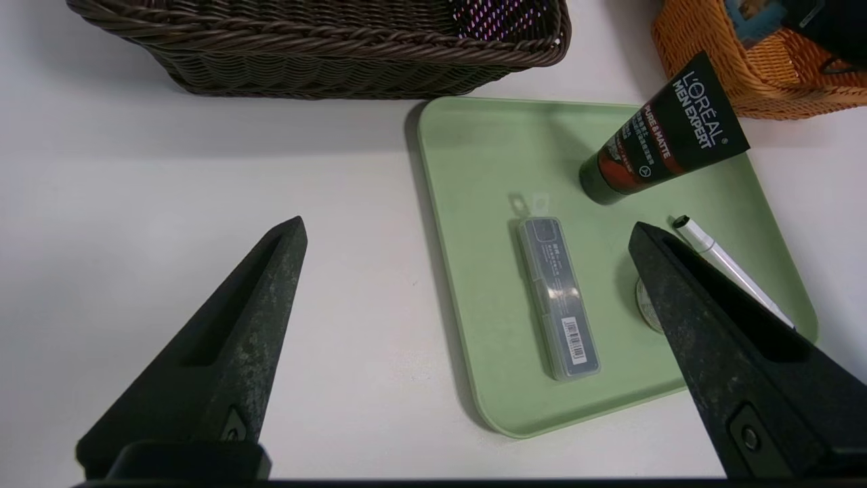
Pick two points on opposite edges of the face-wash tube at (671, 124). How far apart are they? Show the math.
Real size ≈ 12.3 cm
Edge pixels: (580, 168), (727, 99)
Size in the image = √((727 - 580)² + (168 - 99)²) = 162 px
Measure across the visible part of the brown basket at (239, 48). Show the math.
Real size ≈ 25.2 cm
Edge pixels: (147, 49), (567, 49)
Size in the image = 567 - 147 = 420 px
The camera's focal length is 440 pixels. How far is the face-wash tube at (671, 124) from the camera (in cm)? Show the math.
Distance from the camera = focal length · real size / size in the image = 440 · 12.3 / 162 = 33.4 cm
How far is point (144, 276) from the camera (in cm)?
25.8
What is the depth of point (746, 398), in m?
0.076
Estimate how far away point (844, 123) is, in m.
0.603
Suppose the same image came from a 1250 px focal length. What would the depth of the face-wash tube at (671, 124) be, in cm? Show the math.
Distance from the camera = focal length · real size / size in the image = 1250 · 12.3 / 162 = 94.9 cm
